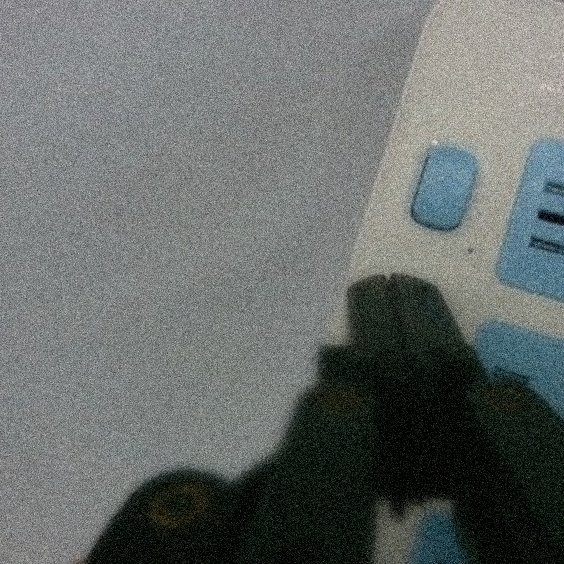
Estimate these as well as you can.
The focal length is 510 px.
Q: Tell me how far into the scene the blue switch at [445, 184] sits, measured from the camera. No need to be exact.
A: From where the picture was taken, the blue switch at [445, 184] is about 11 centimeters away.
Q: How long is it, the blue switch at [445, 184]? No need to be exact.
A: A ruler laid along the blue switch at [445, 184] would read about 2 centimeters.
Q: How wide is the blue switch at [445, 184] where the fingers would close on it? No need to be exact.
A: For the blue switch at [445, 184], the width is 1 centimeter.
